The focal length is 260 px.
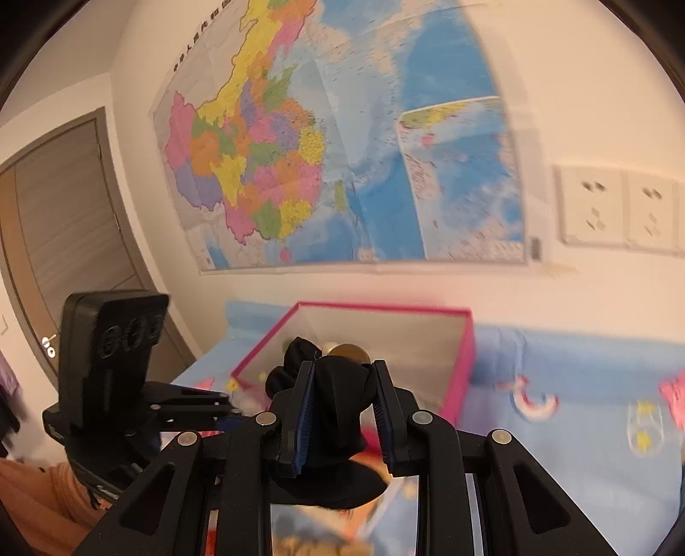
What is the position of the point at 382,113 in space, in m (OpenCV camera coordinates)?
(0.046, -0.223, 0.254)

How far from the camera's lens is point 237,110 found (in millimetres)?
363

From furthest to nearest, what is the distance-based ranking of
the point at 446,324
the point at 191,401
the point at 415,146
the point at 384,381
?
the point at 446,324 → the point at 415,146 → the point at 191,401 → the point at 384,381

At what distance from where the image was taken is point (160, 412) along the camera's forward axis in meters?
0.134

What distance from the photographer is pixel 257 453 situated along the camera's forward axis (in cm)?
6.2

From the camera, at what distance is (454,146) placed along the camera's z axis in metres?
0.234

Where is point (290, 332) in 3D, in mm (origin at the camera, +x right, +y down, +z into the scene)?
(-90, 53, 434)

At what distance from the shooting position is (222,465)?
63 mm

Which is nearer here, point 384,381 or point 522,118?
point 384,381

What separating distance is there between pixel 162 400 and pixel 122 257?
4.887 ft

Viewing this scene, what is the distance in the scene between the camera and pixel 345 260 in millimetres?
415

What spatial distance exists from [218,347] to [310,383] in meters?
0.604

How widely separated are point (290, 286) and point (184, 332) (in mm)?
1260

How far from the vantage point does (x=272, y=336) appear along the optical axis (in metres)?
0.403

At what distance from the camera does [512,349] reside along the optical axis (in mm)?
287

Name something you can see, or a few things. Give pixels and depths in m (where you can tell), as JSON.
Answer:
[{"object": "door", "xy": [64, 235]}, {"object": "wall map", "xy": [321, 149], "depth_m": 0.327}, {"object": "blue cartoon-print sheet", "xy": [578, 428]}, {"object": "scrunchie", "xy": [338, 402], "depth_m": 0.109}]

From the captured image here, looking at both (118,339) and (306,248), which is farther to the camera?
(306,248)

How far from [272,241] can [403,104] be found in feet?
1.156
